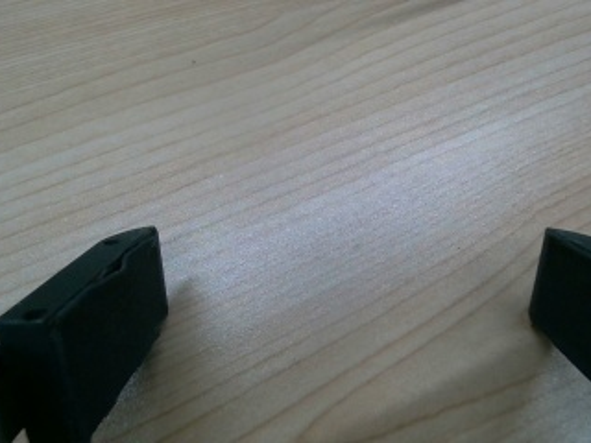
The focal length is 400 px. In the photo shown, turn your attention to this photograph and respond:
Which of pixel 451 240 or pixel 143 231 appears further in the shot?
pixel 451 240

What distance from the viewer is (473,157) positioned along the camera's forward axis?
118 mm

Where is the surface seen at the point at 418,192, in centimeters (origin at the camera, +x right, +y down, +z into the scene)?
(3.5, -0.8, 11.4)

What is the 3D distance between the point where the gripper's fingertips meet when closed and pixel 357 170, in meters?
0.023

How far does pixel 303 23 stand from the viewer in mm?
147

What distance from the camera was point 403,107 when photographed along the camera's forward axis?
0.128 meters

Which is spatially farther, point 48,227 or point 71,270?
point 48,227

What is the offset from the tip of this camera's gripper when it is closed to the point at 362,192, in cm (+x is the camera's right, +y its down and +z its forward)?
(0.6, -1.6, 0.1)

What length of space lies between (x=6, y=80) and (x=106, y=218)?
7.0cm

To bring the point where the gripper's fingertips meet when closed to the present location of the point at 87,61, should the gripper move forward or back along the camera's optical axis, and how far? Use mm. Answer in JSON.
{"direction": "forward", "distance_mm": 27}

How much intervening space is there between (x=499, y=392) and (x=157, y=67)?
14.0 cm

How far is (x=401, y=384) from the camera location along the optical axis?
0.298ft

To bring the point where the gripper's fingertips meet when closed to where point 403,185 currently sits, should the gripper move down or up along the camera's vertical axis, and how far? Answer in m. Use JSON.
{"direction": "up", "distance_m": 0.018}

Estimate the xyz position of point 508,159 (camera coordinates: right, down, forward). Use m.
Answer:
(0.064, -0.019, 0.118)

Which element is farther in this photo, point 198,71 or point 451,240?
point 198,71

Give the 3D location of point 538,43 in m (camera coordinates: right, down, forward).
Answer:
(0.087, -0.064, 0.140)

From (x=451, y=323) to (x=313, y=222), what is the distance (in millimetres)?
44

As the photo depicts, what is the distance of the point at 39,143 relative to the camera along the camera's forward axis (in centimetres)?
12.5

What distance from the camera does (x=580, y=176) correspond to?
0.115 m

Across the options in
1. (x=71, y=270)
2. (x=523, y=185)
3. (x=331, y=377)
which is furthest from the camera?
(x=523, y=185)

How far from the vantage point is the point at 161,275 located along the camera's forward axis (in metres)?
0.086

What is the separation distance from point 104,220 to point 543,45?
157mm

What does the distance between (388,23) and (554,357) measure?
121 millimetres

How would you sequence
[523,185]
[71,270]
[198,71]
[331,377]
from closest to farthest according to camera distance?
[71,270] < [331,377] < [523,185] < [198,71]

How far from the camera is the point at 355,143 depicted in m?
0.122

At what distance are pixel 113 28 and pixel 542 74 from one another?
15.3 cm

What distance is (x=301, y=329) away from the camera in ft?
0.319
